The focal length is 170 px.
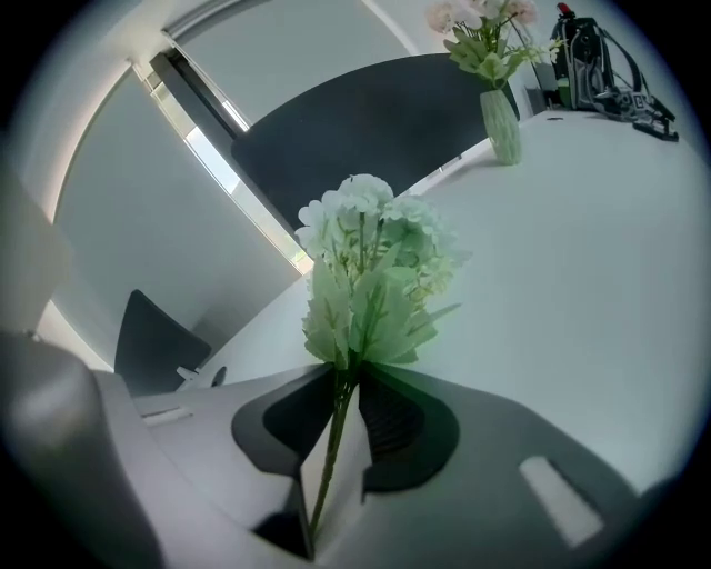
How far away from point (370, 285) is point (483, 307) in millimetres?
79

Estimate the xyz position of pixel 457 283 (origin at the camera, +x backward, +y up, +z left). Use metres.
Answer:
(-0.120, -0.003, -0.082)

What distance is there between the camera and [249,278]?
0.446 metres

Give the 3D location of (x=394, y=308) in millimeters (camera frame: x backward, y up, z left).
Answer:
(-102, -17, -26)

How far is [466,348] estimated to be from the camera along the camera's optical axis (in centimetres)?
8.6

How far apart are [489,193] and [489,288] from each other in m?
0.162

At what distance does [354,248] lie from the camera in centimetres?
11.0

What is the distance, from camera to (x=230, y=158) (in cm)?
35.9

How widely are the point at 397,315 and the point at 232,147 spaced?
31.0 centimetres

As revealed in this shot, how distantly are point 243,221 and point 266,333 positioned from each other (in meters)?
0.315

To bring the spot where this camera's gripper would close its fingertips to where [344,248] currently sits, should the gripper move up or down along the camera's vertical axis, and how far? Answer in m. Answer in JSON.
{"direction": "up", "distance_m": 0.075}

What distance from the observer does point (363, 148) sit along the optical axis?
0.229m

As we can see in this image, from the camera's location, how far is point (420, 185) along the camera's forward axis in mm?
284

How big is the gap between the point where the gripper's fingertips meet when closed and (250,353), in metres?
0.224

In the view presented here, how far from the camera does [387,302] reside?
0.103m

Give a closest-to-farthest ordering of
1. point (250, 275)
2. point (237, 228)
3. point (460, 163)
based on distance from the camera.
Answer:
point (460, 163) → point (237, 228) → point (250, 275)

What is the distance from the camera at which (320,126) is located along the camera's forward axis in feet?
0.644

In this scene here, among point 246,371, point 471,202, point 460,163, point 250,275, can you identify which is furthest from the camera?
point 250,275

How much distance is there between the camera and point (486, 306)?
0.095 metres

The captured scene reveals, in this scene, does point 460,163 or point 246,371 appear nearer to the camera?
point 246,371

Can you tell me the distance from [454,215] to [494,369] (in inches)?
7.14

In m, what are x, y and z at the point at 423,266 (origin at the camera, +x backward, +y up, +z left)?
(-0.111, 0.010, -0.049)

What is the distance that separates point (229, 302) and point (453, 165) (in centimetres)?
69.1

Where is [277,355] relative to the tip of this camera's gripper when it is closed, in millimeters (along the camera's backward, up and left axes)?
(-91, -44, 92)

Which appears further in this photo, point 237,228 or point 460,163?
point 237,228

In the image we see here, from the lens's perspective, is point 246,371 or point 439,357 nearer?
point 439,357

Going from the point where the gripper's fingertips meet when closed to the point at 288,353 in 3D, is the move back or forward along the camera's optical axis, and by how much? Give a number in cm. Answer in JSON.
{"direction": "forward", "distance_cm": 8.0}
